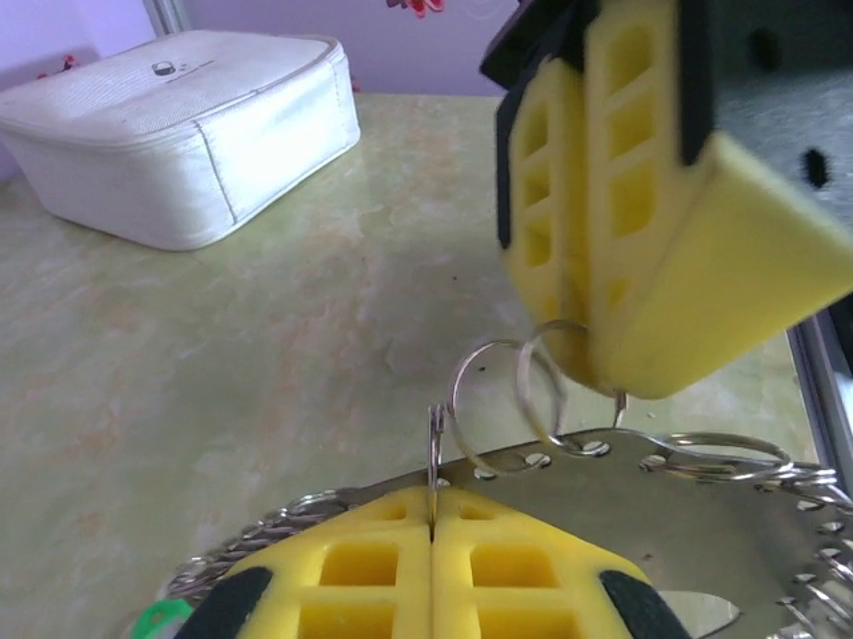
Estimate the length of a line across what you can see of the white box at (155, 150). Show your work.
Physical size: about 29.1 cm
Endpoints: (36, 191), (351, 85)
Apparent size = sqrt((351 - 36)^2 + (191 - 85)^2) = 332 px
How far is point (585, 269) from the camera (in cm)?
9.4
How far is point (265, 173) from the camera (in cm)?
43.6
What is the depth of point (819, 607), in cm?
12.2
